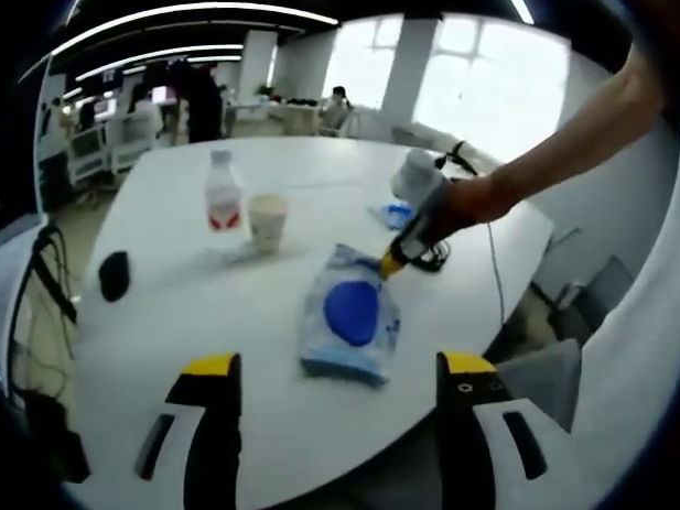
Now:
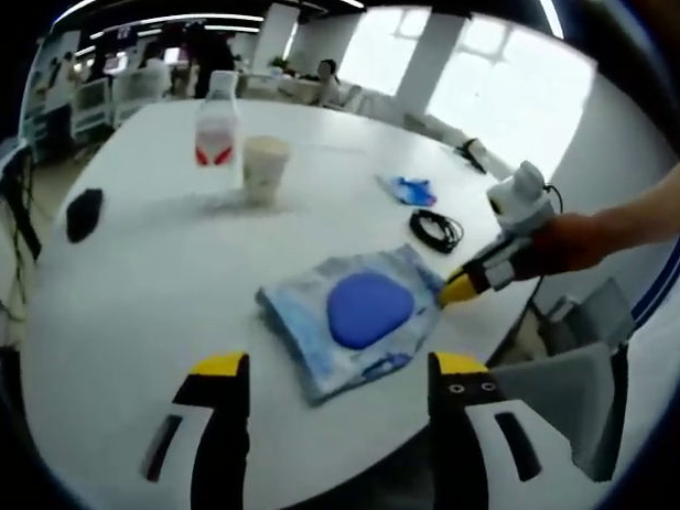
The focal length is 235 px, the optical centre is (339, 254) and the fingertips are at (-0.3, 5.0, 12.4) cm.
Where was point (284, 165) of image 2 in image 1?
[285, 220]
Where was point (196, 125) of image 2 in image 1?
[206, 195]
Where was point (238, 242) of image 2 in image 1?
[255, 292]
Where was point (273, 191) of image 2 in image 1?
[278, 242]
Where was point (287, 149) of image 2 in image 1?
[285, 206]
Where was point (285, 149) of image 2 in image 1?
[284, 206]
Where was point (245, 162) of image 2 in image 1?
[251, 220]
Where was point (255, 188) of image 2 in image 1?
[262, 242]
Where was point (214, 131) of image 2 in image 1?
[223, 203]
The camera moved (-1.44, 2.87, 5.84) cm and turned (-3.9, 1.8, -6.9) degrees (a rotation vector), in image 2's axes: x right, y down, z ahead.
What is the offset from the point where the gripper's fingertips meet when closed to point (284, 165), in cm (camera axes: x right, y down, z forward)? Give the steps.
In image 1: (285, 220)
Lens distortion: too large to triangulate
Depth ≈ 28.9 cm
Right of the camera ≈ -7.2 cm
Down from the camera ≈ -11.7 cm
From the fingertips = (right, down, depth) − fingertips = (-7.2, -11.7, 28.9) − (-0.3, 5.0, 12.4) = (-6.9, -16.7, 16.5) cm
Between the fingers? no
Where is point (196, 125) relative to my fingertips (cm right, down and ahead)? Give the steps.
In image 1: (206, 195)
Lens distortion: too large to triangulate
Depth ≈ 19.6 cm
Right of the camera ≈ -15.9 cm
Down from the camera ≈ -14.4 cm
From the fingertips = (right, down, depth) − fingertips = (-15.9, -14.4, 19.6) − (-0.3, 5.0, 12.4) = (-15.6, -19.4, 7.2) cm
Between the fingers? no
